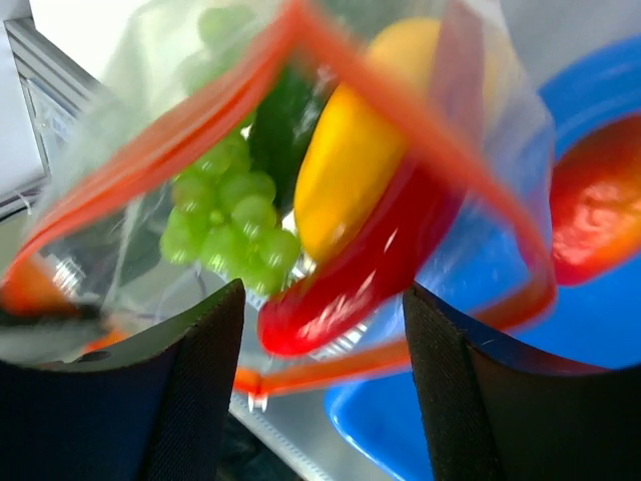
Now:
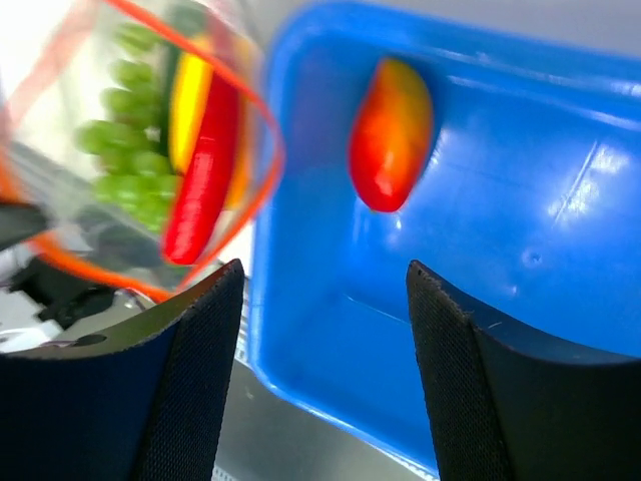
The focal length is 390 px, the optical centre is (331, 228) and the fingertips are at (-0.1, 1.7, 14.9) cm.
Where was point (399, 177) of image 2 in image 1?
[605, 257]
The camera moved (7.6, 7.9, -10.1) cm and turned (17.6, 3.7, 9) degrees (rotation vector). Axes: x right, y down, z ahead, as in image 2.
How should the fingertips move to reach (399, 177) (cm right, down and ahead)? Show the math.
Match in image 1: (605, 257)
Lens distortion: small
Without the rotation = (605, 257) rotated by (-17.6, -3.7, -9) degrees = (593, 336)
Shift in x = 593 − 399 = 194 px
Pixels from centre = 593 − 331 = 262 px
Depth = (focal length × move right − pixels from centre × move ahead) / shift = (390 × 7.6 − 262 × (-10.1)) / 194 = (2964 − (-2646.2)) / 194 = 5610.2 / 194 = 28.9 cm
Right of the camera = (x − centre x) × depth / focal length = (399 − 331) × 28.9 / 390 = 5.0 cm
Down from the camera = (y − centre y) × depth / focal length = (177 − 228) × 28.9 / 390 = -3.8 cm
Offset = (right, down, depth) − fingertips = (5.0, -3.8, 28.9) − (-0.1, 1.7, 14.9) = (5.1, -5.5, 14.0) cm
Between the fingers? no
